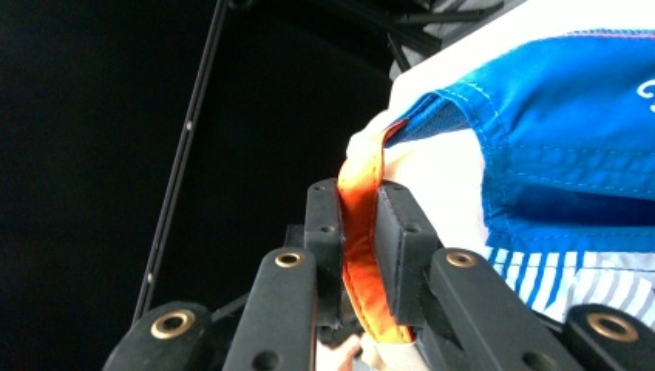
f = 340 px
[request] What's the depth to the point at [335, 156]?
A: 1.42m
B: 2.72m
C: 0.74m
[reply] A: 1.42m
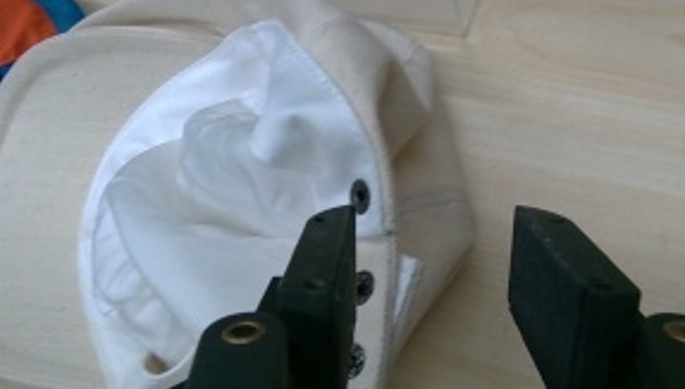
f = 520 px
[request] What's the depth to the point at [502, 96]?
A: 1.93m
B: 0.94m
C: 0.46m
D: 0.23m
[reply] D: 0.23m
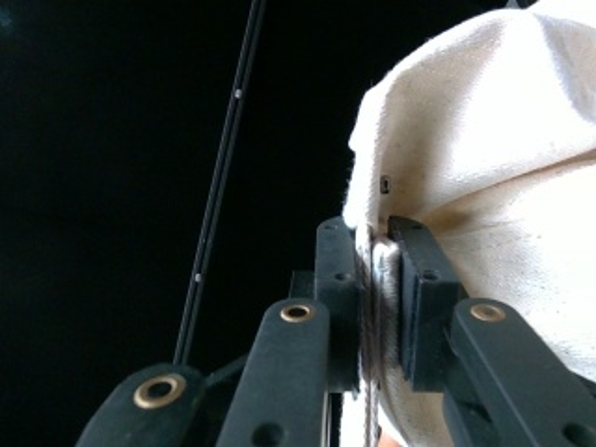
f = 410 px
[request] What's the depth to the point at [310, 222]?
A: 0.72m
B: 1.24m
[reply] B: 1.24m
